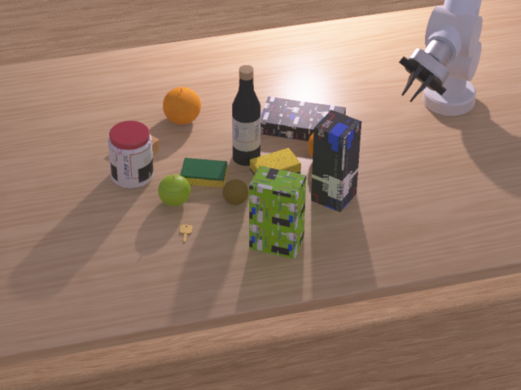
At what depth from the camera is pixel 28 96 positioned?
3069mm

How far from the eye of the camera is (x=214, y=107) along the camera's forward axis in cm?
304.2

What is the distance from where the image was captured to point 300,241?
2692 mm

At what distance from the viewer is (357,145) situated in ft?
8.938

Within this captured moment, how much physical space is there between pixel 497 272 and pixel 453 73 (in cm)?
51.1

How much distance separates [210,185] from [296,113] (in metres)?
0.280

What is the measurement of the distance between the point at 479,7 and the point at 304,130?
0.458 m

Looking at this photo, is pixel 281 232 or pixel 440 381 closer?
pixel 281 232

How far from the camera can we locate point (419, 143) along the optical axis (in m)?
2.950

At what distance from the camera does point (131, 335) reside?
2.527 meters

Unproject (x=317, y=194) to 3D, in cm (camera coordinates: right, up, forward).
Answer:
(11.7, 0.1, 278.2)

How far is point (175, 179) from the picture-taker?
2.757 metres

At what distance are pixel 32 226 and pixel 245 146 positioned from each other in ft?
1.546

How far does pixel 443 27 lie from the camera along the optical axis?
2810 millimetres

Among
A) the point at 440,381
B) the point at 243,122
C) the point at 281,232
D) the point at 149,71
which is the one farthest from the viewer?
the point at 440,381

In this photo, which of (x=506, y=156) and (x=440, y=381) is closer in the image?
(x=506, y=156)

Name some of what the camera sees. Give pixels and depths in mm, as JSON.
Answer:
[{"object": "jar", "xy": [130, 154], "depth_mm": 2764}, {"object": "ball", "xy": [235, 192], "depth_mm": 2756}]

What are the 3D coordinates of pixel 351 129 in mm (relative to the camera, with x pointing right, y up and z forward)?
(178, 129, 2673)
